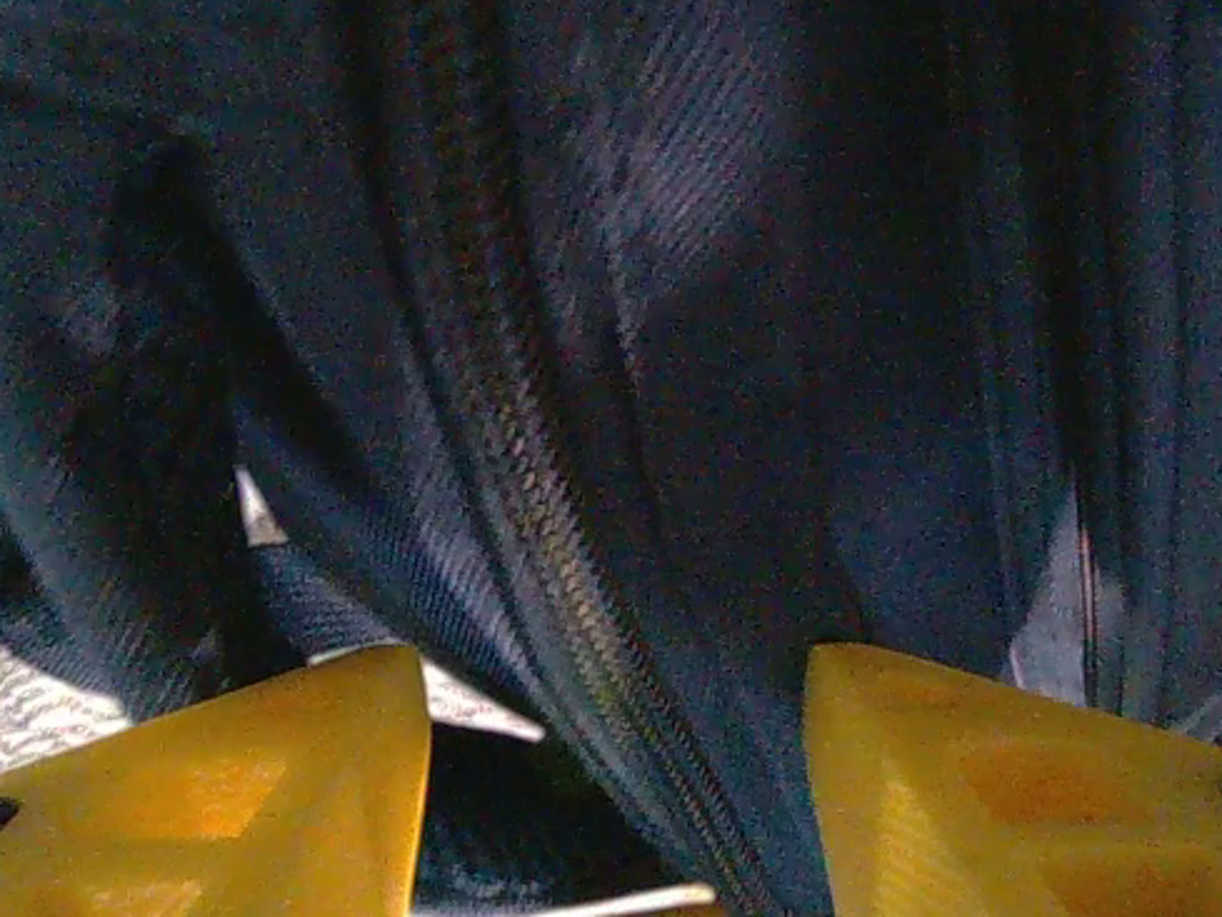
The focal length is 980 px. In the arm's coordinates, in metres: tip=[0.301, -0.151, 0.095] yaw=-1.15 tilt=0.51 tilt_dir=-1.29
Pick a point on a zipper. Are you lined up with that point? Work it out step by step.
Zipper: at (471, 251)
Where the gripper would land: (622, 685)
Error right in the image ≈ -0.010 m
Error up in the image ≈ 0.047 m
Image right, in the arm's axes = (cos(yaw), sin(yaw)) = (cos(-1.15), sin(-1.15)) = (0.408, -0.913)
Image up, in the arm's axes = (-sin(yaw), cos(yaw)) = (0.913, 0.408)
Move = error right × image right + error up × image up = -0.010 × (0.408, -0.913) + 0.047 × (0.913, 0.408) = (0.039, 0.028) m
New position = tip + move = (0.301, -0.151) + (0.039, 0.028) = (0.340, -0.123) m
Length of the move = √(0.039² + 0.028²) = 0.048 m
Lined up (within 0.02 m)? 0.048 ≥ 0.02, so no
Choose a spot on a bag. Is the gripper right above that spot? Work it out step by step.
Bag: at (725, 201)
Where the gripper would land: (622, 685)
Error right in the image ≈ 0.011 m
Error up in the image ≈ 0.047 m
Image right, in the arm's axes = (cos(yaw), sin(yaw)) = (cos(-1.15), sin(-1.15)) = (0.408, -0.913)
Image up, in the arm's axes = (-sin(yaw), cos(yaw)) = (0.913, 0.408)
Move = error right × image right + error up × image up = 0.011 × (0.408, -0.913) + 0.047 × (0.913, 0.408) = (0.047, 0.009) m
New position = tip + move = (0.301, -0.151) + (0.047, 0.009) = (0.348, -0.142) m
Length of the move = √(0.047² + 0.009²) = 0.048 m
Lined up (within 0.02 m)? 0.048 ≥ 0.02, so no
